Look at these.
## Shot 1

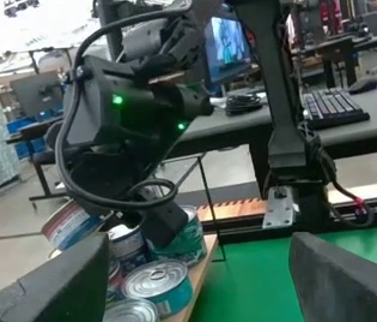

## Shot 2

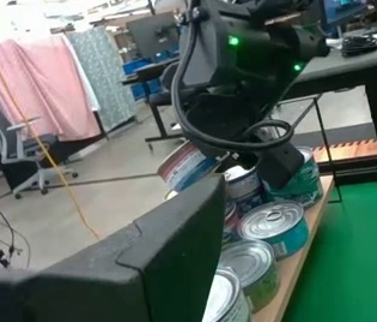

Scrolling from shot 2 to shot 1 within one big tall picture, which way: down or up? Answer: up
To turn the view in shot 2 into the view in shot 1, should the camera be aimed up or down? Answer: up
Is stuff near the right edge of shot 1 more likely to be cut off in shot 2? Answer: yes
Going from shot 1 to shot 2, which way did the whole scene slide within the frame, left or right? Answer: right
